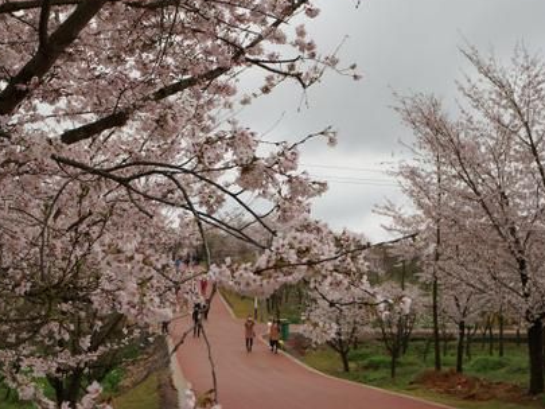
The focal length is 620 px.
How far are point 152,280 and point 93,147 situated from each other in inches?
142

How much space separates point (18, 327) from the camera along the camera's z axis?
279 inches

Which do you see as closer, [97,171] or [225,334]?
[97,171]

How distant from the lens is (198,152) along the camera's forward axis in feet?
14.0

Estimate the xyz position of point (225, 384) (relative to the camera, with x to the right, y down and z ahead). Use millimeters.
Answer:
(-1277, 4860, 16730)

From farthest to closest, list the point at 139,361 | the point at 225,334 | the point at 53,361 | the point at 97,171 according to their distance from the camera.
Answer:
1. the point at 225,334
2. the point at 139,361
3. the point at 53,361
4. the point at 97,171

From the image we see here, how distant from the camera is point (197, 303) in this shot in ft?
12.8

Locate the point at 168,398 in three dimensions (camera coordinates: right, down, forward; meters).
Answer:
(-2.25, 4.21, 13.38)

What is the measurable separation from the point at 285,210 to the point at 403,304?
1.11 m

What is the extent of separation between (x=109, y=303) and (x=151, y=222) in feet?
7.81

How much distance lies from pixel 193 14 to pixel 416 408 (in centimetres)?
1040

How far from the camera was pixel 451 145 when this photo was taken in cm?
1466

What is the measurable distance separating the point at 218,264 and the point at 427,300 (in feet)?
93.3

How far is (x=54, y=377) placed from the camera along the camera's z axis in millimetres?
11493

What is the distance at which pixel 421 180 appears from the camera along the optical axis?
17878 millimetres

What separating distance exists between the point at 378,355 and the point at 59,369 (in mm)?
19430

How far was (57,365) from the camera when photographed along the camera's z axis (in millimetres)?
9119

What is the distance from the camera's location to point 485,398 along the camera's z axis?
48.0 ft

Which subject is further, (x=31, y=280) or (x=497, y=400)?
(x=497, y=400)

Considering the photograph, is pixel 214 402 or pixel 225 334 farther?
pixel 225 334

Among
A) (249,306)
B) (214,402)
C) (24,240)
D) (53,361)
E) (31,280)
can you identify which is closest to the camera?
(214,402)

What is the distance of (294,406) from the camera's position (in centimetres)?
1316

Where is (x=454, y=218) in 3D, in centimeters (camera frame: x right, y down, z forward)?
(444, 34, 1514)
